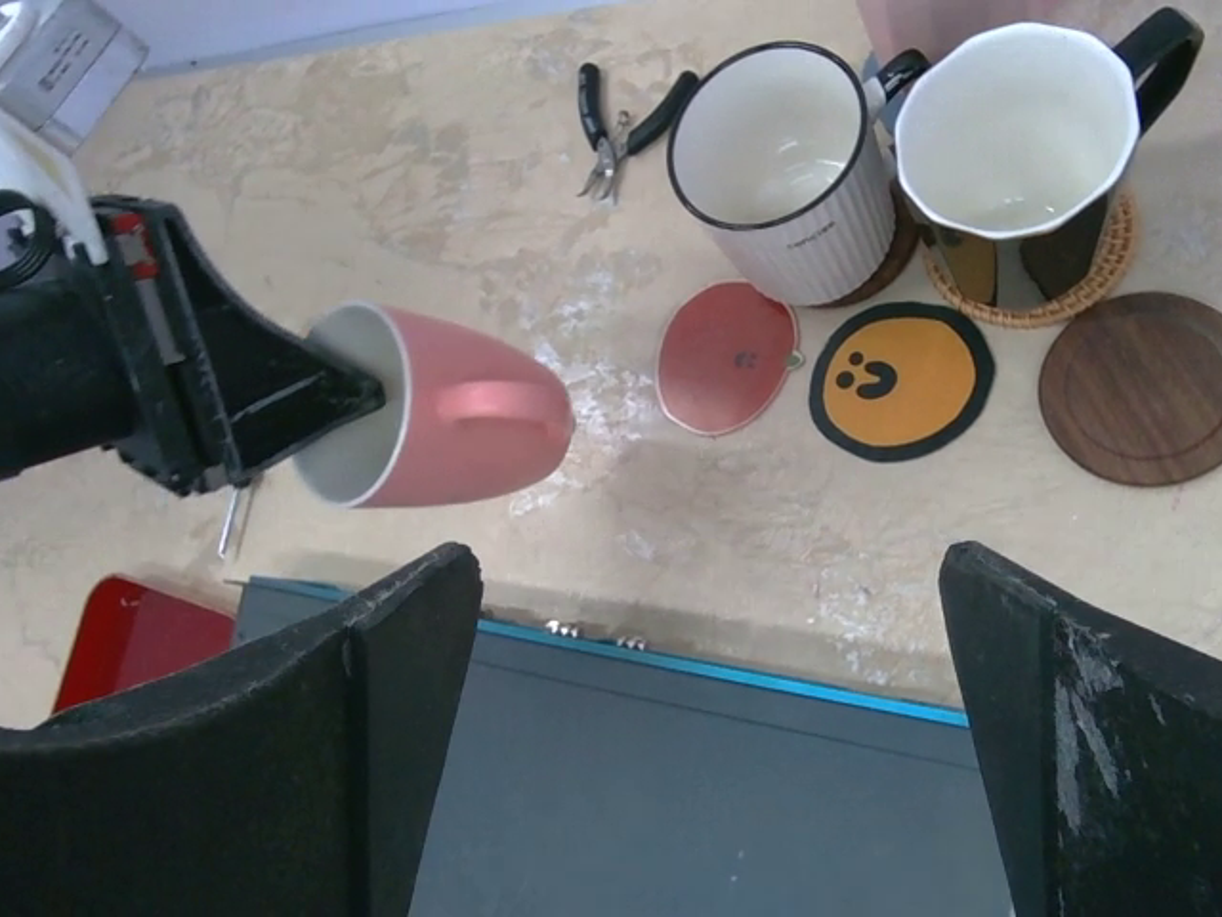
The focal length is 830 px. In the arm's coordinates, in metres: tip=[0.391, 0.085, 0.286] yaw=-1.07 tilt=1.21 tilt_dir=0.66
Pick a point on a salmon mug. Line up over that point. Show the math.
Salmon mug: pixel (468, 430)
Where the gripper would land: (933, 652)
Offset right in the picture ≈ -0.145 m
Offset up in the picture ≈ 0.076 m
Picture right, in the arm's axes = (cos(yaw), sin(yaw)) = (cos(-1.07), sin(-1.07)) = (0.480, -0.877)
Picture up, in the arm's axes = (-sin(yaw), cos(yaw)) = (0.877, 0.480)
Move = offset right × picture right + offset up × picture up = -0.145 × (0.480, -0.877) + 0.076 × (0.877, 0.480) = (-0.003, 0.164) m
New position = tip + move = (0.391, 0.085) + (-0.003, 0.164) = (0.388, 0.249) m
Length of the move = √((-0.003)² + 0.164²) = 0.164 m
Lined up already (within 0.02 m)? 0.164 ≥ 0.02, so no
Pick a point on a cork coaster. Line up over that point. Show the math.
Cork coaster: pixel (1037, 316)
Where the gripper would land: (933, 652)
Offset right in the picture ≈ 0.062 m
Offset up in the picture ≈ 0.153 m
Picture right, in the arm's axes = (cos(yaw), sin(yaw)) = (cos(-1.07), sin(-1.07)) = (0.480, -0.877)
Picture up, in the arm's axes = (-sin(yaw), cos(yaw)) = (0.877, 0.480)
Move = offset right × picture right + offset up × picture up = 0.062 × (0.480, -0.877) + 0.153 × (0.877, 0.480) = (0.164, 0.019) m
New position = tip + move = (0.391, 0.085) + (0.164, 0.019) = (0.555, 0.104) m
Length of the move = √(0.164² + 0.019²) = 0.165 m
Lined up already (within 0.02 m)? 0.165 ≥ 0.02, so no
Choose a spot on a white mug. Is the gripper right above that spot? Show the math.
White mug: pixel (778, 163)
Where the gripper would land: (933, 652)
Offset right in the picture ≈ -0.045 m
Offset up in the picture ≈ 0.222 m
Picture right, in the arm's axes = (cos(yaw), sin(yaw)) = (cos(-1.07), sin(-1.07)) = (0.480, -0.877)
Picture up, in the arm's axes = (-sin(yaw), cos(yaw)) = (0.877, 0.480)
Move = offset right × picture right + offset up × picture up = -0.045 × (0.480, -0.877) + 0.222 × (0.877, 0.480) = (0.173, 0.146) m
New position = tip + move = (0.391, 0.085) + (0.173, 0.146) = (0.564, 0.231) m
Length of the move = √(0.173² + 0.146²) = 0.226 m
Lined up (within 0.02 m)? 0.226 ≥ 0.02, so no
